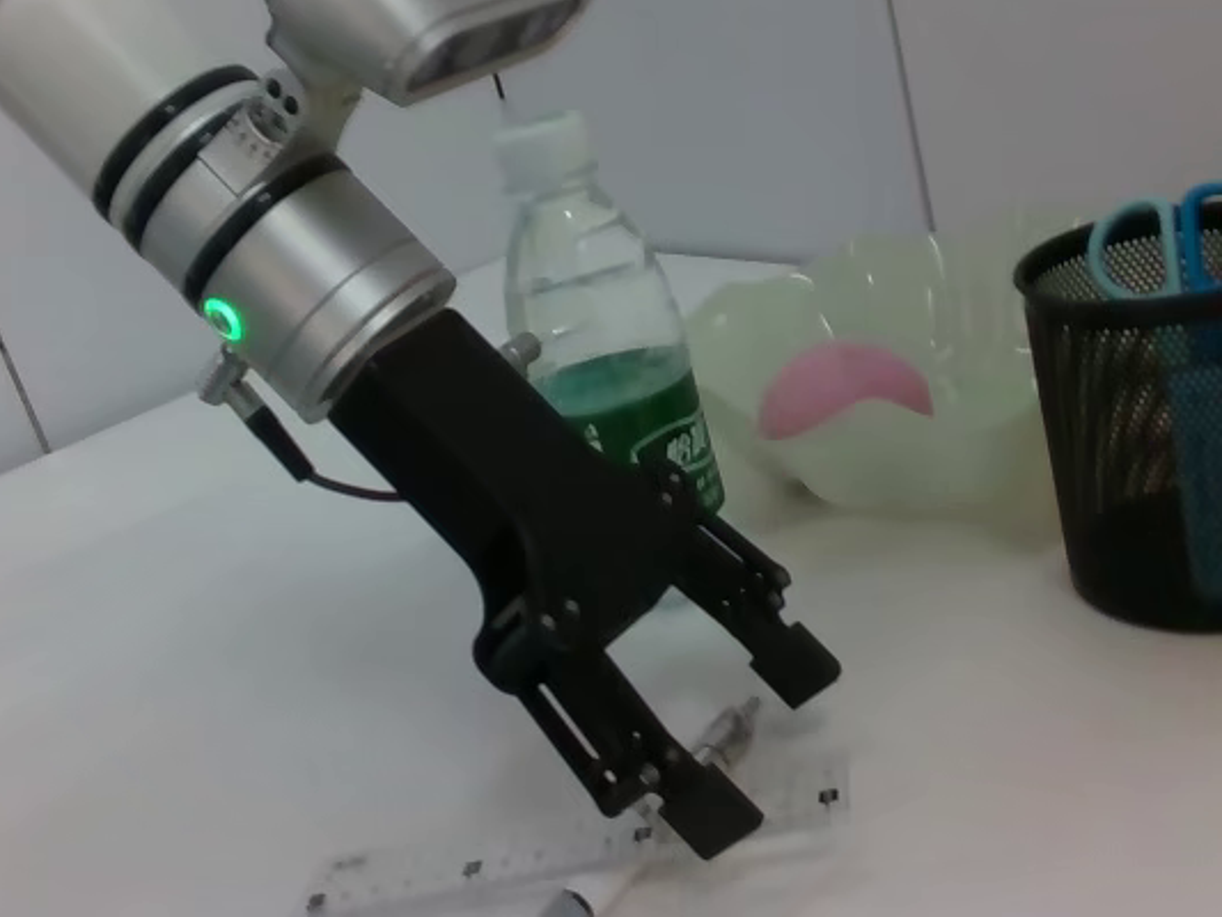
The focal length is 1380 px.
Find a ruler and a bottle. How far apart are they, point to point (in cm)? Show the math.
Ruler: at (801, 796), depth ≈ 36.2 cm
Bottle: at (588, 287), depth ≈ 45.9 cm
Gap across the image ≈ 14.7 cm
Depth gap = 45.9 - 36.2 = 9.7 cm
Straight-line distance = sqrt(gap across the image^2 + depth gap^2) = sqrt(14.7^2 + 9.7^2) = 17.6 cm
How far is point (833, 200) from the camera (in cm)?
78.8
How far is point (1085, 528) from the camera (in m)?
0.407
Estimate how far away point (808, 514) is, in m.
0.528
